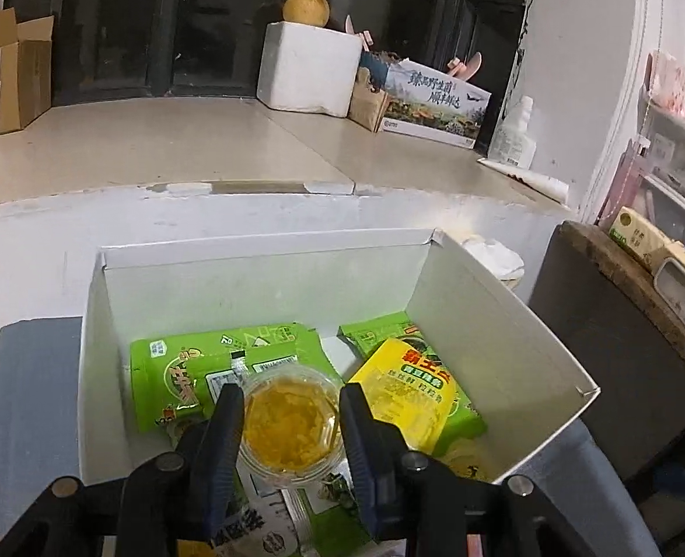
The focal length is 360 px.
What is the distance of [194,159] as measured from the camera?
321 mm

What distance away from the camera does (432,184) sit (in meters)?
0.425

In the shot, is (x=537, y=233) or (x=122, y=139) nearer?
(x=122, y=139)

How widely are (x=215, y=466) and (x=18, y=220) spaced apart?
278 mm

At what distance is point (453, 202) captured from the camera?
1.380ft

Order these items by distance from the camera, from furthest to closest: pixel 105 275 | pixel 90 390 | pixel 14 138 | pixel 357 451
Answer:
pixel 14 138, pixel 105 275, pixel 90 390, pixel 357 451

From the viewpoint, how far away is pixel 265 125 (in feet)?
1.607

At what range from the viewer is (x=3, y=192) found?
0.199 metres

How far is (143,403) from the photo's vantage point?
196 millimetres

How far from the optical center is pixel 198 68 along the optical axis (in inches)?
25.50

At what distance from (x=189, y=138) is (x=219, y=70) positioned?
42.8cm

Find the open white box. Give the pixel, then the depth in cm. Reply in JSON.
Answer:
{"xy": [503, 340], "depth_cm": 26.7}

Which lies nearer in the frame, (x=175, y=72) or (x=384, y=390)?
(x=384, y=390)

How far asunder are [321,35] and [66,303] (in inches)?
23.39

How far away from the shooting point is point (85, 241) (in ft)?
0.795

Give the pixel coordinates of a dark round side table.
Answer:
[649,317]

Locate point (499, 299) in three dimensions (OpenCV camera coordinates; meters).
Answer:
(0.128, 0.015, 0.271)

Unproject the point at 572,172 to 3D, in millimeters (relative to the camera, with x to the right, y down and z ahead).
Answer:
(479, -220, 605)

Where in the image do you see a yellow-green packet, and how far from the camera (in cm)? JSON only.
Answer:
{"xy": [416, 399], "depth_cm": 25.9}

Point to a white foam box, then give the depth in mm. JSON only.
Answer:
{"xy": [308, 69], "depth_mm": 584}

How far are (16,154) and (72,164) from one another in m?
0.122
